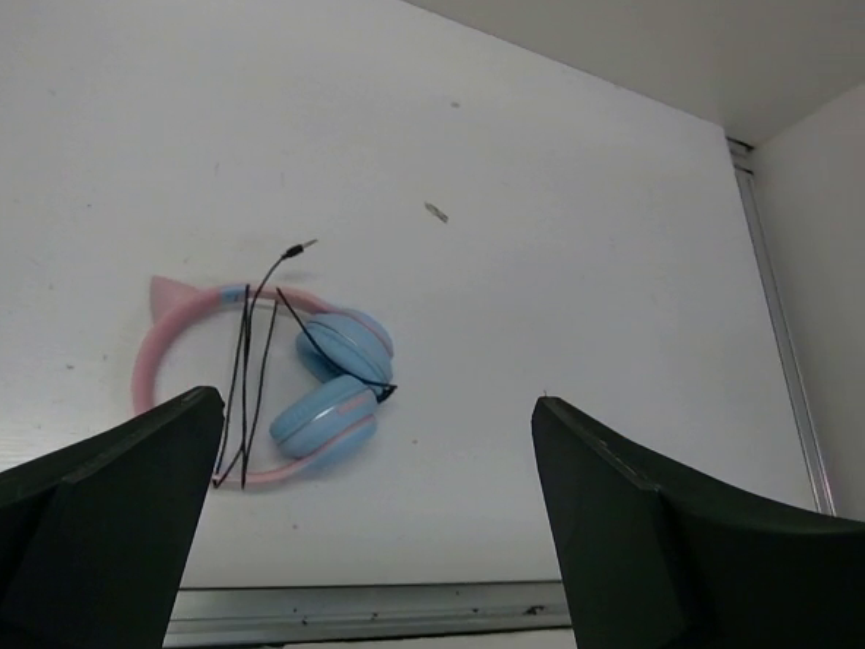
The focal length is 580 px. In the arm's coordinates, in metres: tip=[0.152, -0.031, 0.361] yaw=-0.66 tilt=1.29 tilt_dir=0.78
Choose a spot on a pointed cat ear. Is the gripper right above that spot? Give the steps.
Pointed cat ear: pixel (168, 293)
Where the gripper would land: (205, 511)
Error right in the image ~ -0.054 m
Error up in the image ~ 0.179 m
Image right, in the arm's axes = (cos(yaw), sin(yaw)) = (cos(-0.66), sin(-0.66)) = (0.790, -0.613)
Image up, in the arm's axes = (-sin(yaw), cos(yaw)) = (0.613, 0.790)
Move = error right * image right + error up * image up = -0.054 * (0.790, -0.613) + 0.179 * (0.613, 0.790) = (0.067, 0.175) m
New position = tip + move = (0.152, -0.031) + (0.067, 0.175) = (0.219, 0.144) m
Length of the move = sqrt(0.067**2 + 0.175**2) = 0.187 m
Lined up (within 0.02 m)? 0.187 >= 0.02, so no
